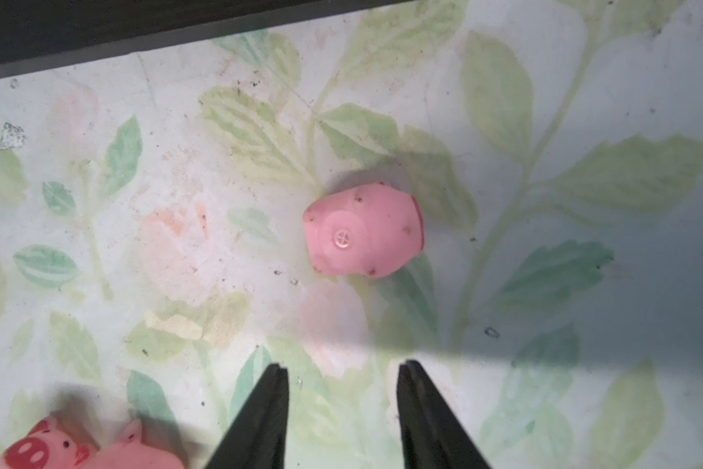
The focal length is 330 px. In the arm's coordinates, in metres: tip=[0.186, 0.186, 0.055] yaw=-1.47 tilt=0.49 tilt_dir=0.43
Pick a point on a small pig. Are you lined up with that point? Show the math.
Small pig: pixel (46, 450)
Where the gripper would land: (353, 314)
Offset right in the picture ≈ -0.130 m
Offset up in the picture ≈ -0.055 m
Picture right, in the arm's axes = (cos(yaw), sin(yaw)) = (cos(-1.47), sin(-1.47)) = (0.101, -0.995)
Picture up, in the arm's axes = (-sin(yaw), cos(yaw)) = (0.995, 0.101)
Move = offset right × picture right + offset up × picture up = -0.130 × (0.101, -0.995) + (-0.055) × (0.995, 0.101) = (-0.068, 0.124) m
New position = tip + move = (0.186, 0.186) + (-0.068, 0.124) = (0.118, 0.310) m
Distance to move = √((-0.068)² + 0.124²) = 0.141 m
Lined up (within 0.02 m)? 0.141 ≥ 0.02, so no
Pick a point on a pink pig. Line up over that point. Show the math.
Pink pig: pixel (364, 225)
Where the gripper would land: (353, 314)
Offset right in the picture ≈ 0.007 m
Offset up in the picture ≈ 0.039 m
Picture right, in the arm's axes = (cos(yaw), sin(yaw)) = (cos(-1.47), sin(-1.47)) = (0.101, -0.995)
Picture up, in the arm's axes = (-sin(yaw), cos(yaw)) = (0.995, 0.101)
Move = offset right × picture right + offset up × picture up = 0.007 × (0.101, -0.995) + 0.039 × (0.995, 0.101) = (0.040, -0.003) m
New position = tip + move = (0.186, 0.186) + (0.040, -0.003) = (0.226, 0.183) m
Distance to move = √(0.040² + (-0.003)²) = 0.040 m
Lined up before moving (within 0.02 m)? 0.040 ≥ 0.02, so no
